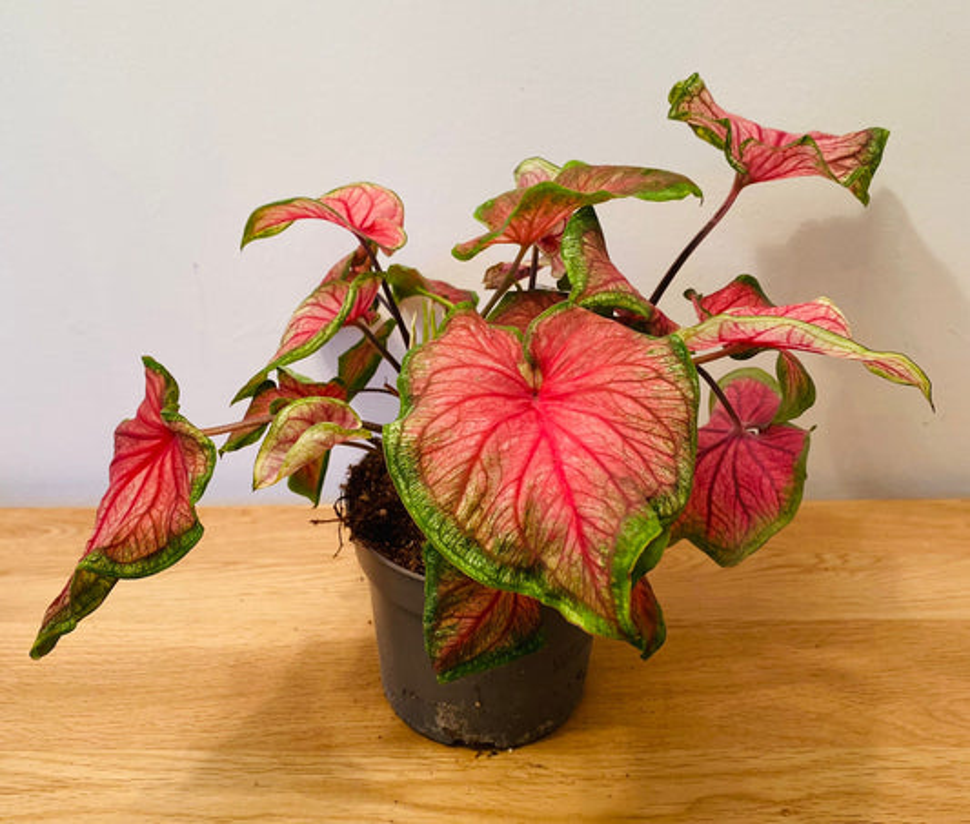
1. If you measured straight from the plant stem near <696, 241> to the potted plant near <519, 410> with a ruler, what would you get?
17.2 centimetres
2. Compute the depth of the point at <40, 175> in camera coordinates.
77.1 centimetres
3. how far away is the point at <879, 539> from the camera in this shot
82.5 centimetres
4. What's the 3D distance the pink leaf near <545, 455> to the pot rim near <390, 562>?
15.2 centimetres
5. Find the distance between the pot rim and the camera.
62.7 centimetres
